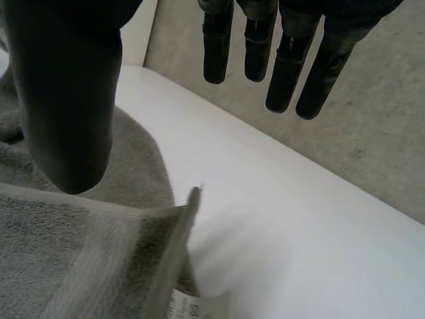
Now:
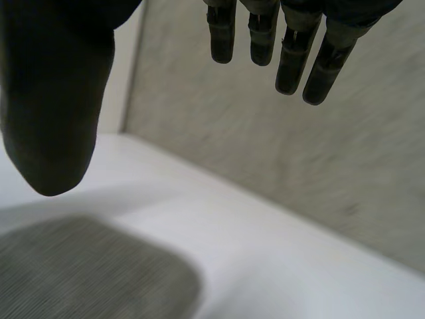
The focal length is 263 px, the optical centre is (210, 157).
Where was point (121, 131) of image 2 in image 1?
[143, 65]
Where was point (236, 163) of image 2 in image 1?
[252, 105]
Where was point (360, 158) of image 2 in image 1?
[373, 106]
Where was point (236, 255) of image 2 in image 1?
[247, 178]
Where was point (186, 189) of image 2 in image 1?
[203, 123]
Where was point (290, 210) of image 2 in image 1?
[298, 152]
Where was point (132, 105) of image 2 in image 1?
[153, 41]
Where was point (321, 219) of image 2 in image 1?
[326, 162]
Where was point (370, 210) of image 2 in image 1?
[374, 156]
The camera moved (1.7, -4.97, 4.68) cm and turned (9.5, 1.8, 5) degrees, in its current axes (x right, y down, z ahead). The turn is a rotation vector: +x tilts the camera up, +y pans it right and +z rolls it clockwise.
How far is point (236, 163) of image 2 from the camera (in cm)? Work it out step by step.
Match in image 1: (252, 105)
Lens distortion: small
With the camera's turn undone = (252, 105) rotated by (-9.5, -1.8, -5) degrees = (240, 146)
Parallax in y = 146 - 163 = -17 px
Pixels from centre = 146 - 157 = -11 px
Depth = (focal length * move down - pixels from centre * move ahead) / parallax = (263 * (-4.97) - (-11) * 4.68) / (-17) = (-1307.11 - (-51.48)) / (-17) = -1255.63 / (-17) = 73.9 cm
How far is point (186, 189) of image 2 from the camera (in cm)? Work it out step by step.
Match in image 1: (203, 123)
Lens distortion: small
With the camera's turn undone = (203, 123) rotated by (-9.5, -1.8, -5) degrees = (194, 168)
Parallax in y = 168 - 189 = -21 px
Pixels from centre = 168 - 157 = 11 px
Depth = (focal length * move down - pixels from centre * move ahead) / parallax = (263 * (-4.97) - 11 * 4.68) / (-21) = (-1307.11 - 51.48) / (-21) = -1358.59 / (-21) = 64.7 cm
